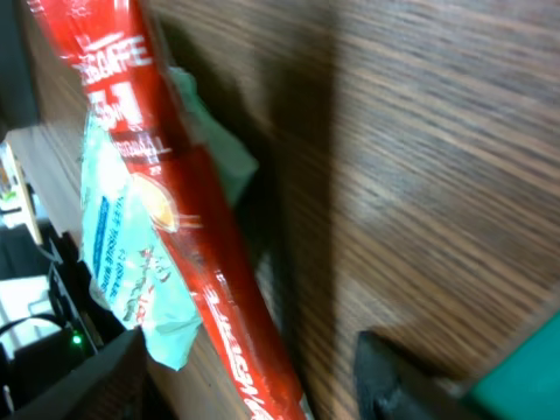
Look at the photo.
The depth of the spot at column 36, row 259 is 232.4 centimetres.
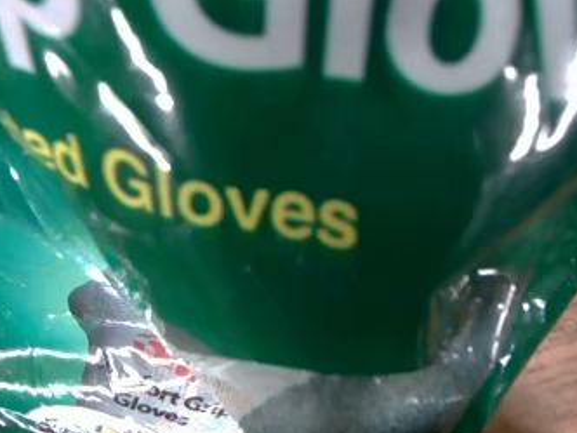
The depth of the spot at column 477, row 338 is 6.4 centimetres.
